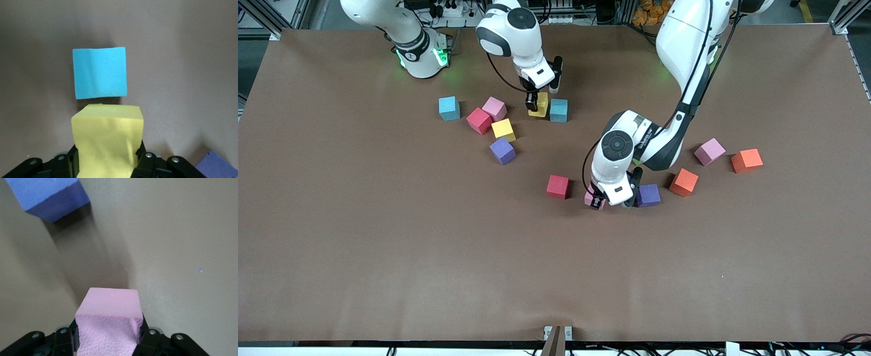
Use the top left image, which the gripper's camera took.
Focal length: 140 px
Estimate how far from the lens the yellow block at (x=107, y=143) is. 13 centimeters
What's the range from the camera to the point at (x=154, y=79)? 23 centimeters
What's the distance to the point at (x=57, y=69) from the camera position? 22 centimeters
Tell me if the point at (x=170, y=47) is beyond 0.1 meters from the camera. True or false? true
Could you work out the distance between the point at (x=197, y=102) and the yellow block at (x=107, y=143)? 18 centimeters
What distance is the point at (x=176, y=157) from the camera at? 11 centimeters
